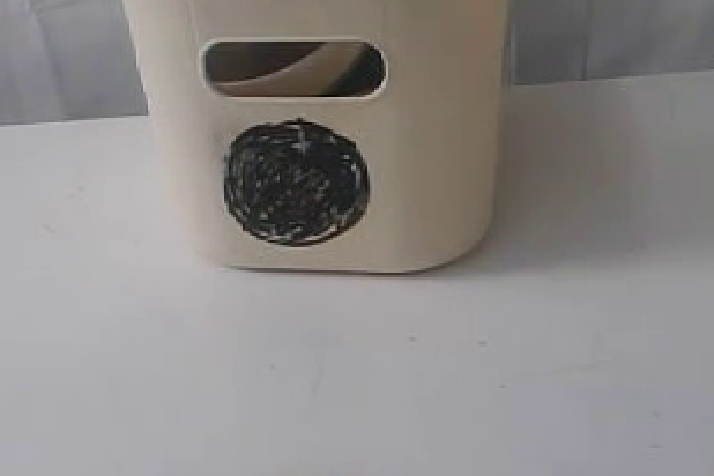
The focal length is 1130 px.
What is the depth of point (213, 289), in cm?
53.0
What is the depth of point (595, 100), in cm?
68.4
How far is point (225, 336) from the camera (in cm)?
49.7
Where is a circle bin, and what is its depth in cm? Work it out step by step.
Location: (373, 181)
Opposite edges: (137, 62), (502, 62)
Span in pixels = 502 - 137 = 365 px
True span ≈ 15.7 cm
Distance = focal length * true span / span in pixels = 1130 * 15.7 / 365 = 48.6 cm
